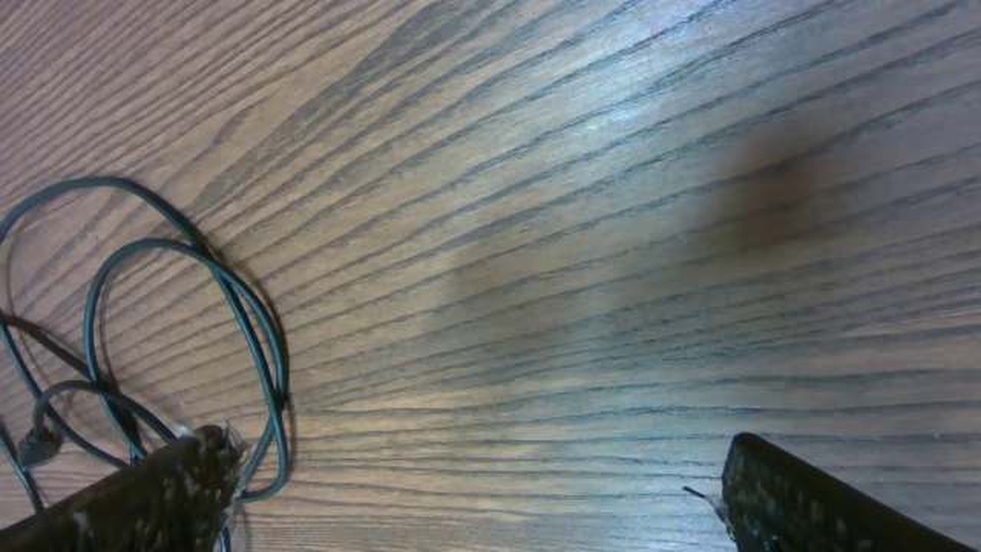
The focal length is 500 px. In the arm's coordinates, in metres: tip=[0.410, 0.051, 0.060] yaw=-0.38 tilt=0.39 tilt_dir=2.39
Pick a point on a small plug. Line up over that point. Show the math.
Small plug: at (39, 445)
Going straight down, the gripper lands at: (565, 327)
Offset right in the picture ≈ -0.322 m
Offset up in the picture ≈ -0.130 m
Picture right, in the arm's axes = (cos(yaw), sin(yaw)) = (cos(-0.38), sin(-0.38)) = (0.929, -0.371)
Picture up, in the arm's axes = (-sin(yaw), cos(yaw)) = (0.371, 0.929)
Move = offset right · picture right + offset up · picture up = -0.322 · (0.929, -0.371) + (-0.130) · (0.371, 0.929) = (-0.347, -0.001) m
New position = tip + move = (0.410, 0.051) + (-0.347, -0.001) = (0.063, 0.050) m
Length of the move = √((-0.347)² + (-0.001)²) = 0.347 m
Lined up before moving (within 0.02 m)? 0.347 ≥ 0.02, so no
